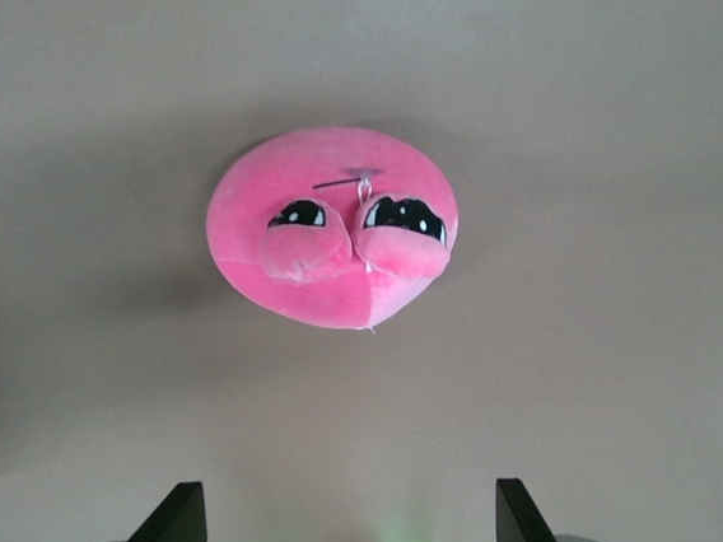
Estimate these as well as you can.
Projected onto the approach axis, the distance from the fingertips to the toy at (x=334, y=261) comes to 101 mm.
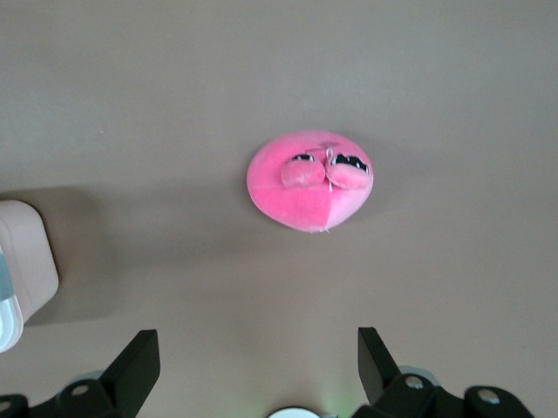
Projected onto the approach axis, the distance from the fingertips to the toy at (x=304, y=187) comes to 258 mm.
